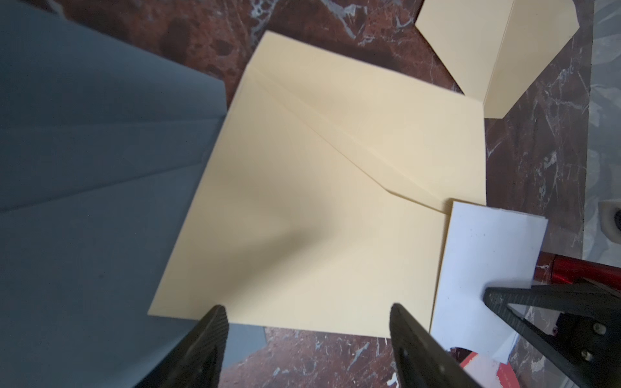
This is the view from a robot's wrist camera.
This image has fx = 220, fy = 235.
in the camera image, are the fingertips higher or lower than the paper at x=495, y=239 lower
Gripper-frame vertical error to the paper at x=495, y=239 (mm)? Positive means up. -29
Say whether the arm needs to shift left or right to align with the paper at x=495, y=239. right
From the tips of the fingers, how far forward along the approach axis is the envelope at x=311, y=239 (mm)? 36
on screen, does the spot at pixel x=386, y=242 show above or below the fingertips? above
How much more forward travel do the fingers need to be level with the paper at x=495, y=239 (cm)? 8.7
